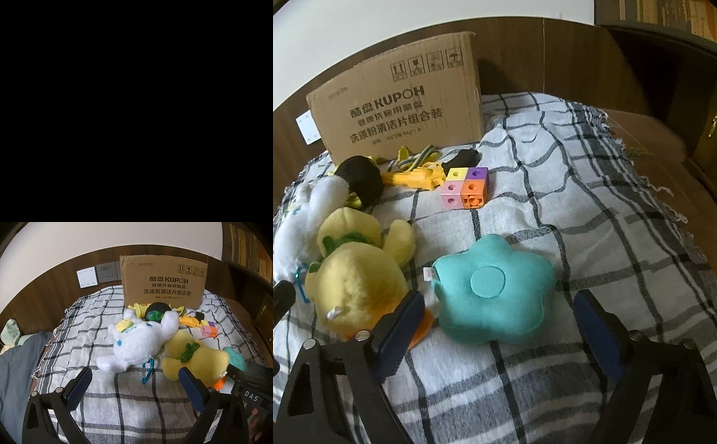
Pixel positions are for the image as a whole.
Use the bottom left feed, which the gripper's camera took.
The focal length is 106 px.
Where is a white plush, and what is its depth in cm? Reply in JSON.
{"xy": [138, 338], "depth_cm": 14.1}
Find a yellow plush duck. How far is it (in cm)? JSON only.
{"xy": [201, 357], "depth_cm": 11.9}
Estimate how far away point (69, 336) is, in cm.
25.7
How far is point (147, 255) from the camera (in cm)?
18.4
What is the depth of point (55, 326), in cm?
56.4
